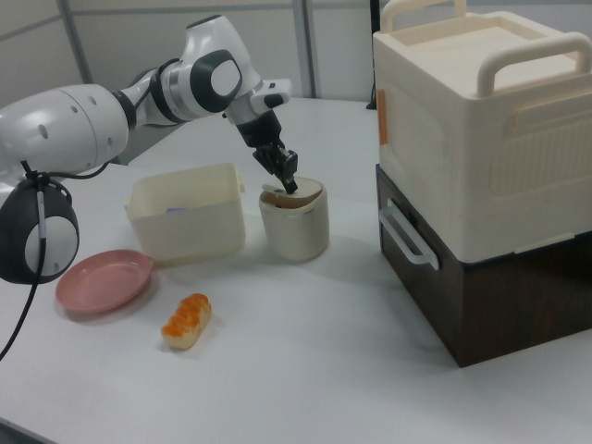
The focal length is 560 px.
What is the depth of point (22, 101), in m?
0.671
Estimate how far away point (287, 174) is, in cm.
106.0
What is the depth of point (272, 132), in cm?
102.1
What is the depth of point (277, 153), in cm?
103.6
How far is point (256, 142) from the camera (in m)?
1.023
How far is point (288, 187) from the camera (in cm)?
110.3
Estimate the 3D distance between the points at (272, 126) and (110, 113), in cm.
36.1
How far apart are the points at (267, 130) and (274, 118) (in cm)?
2.7
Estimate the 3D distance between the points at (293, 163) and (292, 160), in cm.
1.4
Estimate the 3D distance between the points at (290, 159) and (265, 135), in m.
0.064
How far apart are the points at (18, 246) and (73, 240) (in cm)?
6.2
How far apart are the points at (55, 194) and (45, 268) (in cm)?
8.5
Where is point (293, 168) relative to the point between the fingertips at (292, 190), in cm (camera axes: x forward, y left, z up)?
-4.9, -0.2, 3.8
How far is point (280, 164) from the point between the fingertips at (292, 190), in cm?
6.9
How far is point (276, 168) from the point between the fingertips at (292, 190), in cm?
7.1
